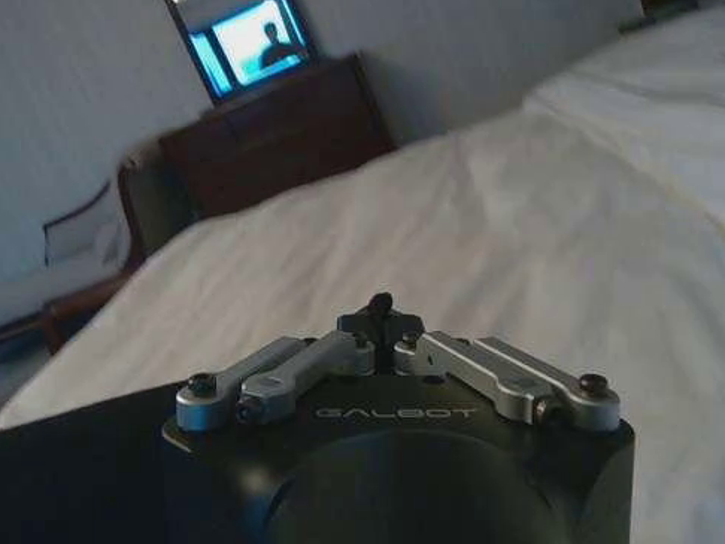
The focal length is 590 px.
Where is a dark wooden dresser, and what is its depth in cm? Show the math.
Position in the image: (311, 125)
Edge pixels: (181, 176), (374, 99)
Size in the image = √((374 − 181)² + (176 − 99)²) = 208 px
True size ≈ 111.4 cm
Depth = focal length × true size ÷ size in the image = 590 × 111.4 ÷ 208 = 316.0 cm
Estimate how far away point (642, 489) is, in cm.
37.2
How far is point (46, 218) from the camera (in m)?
3.81
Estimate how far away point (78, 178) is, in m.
3.72
